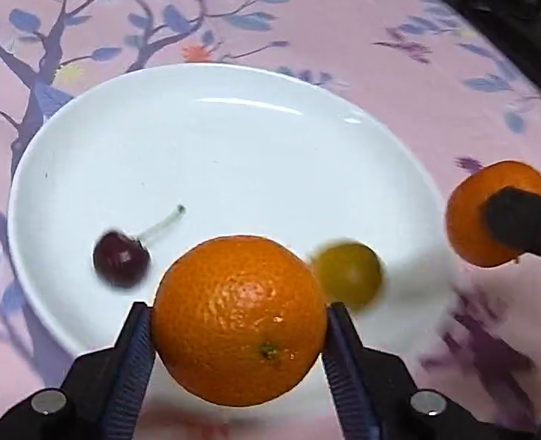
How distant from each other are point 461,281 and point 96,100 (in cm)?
26.5

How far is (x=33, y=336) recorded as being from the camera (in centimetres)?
19.6

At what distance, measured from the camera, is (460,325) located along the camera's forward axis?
0.261 meters

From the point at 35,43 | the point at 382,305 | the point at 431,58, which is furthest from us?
the point at 431,58

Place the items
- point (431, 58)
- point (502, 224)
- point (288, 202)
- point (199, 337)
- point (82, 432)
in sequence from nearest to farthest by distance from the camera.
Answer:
point (82, 432), point (199, 337), point (502, 224), point (288, 202), point (431, 58)

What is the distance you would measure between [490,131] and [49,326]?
40.4 centimetres

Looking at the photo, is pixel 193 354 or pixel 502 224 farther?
pixel 502 224

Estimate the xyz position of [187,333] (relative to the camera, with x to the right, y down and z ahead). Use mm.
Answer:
(-19, 27, 104)

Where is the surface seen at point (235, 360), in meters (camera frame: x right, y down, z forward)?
(-0.008, 0.032, 0.102)

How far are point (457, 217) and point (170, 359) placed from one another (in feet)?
0.358

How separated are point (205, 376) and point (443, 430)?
2.24 inches

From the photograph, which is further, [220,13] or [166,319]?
[220,13]

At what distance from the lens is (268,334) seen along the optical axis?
0.104 meters

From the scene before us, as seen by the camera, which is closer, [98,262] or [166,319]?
[166,319]

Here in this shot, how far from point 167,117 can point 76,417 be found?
0.254m

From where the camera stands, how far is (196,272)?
0.354ft

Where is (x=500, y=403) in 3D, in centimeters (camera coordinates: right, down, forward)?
(13.6, 10.8, 23.2)

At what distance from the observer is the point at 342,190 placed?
0.307m

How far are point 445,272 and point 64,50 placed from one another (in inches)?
12.68

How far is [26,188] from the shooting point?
21.7 centimetres

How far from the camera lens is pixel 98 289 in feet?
0.710

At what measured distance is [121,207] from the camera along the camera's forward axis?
0.835 ft

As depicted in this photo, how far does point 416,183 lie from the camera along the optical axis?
0.293m
